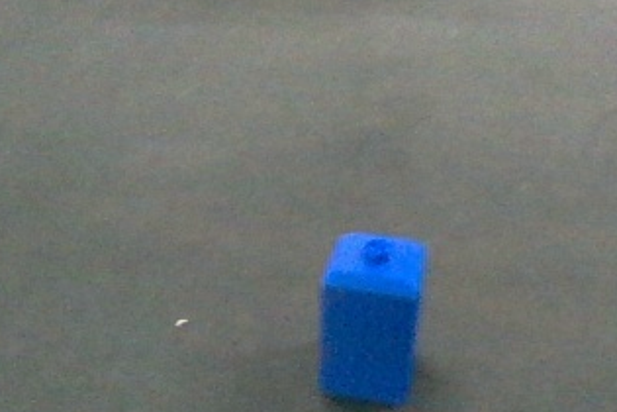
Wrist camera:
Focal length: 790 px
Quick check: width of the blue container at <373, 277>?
Something like 4 cm.

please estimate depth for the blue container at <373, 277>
About 37 cm.

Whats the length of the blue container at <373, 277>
Roughly 8 cm.

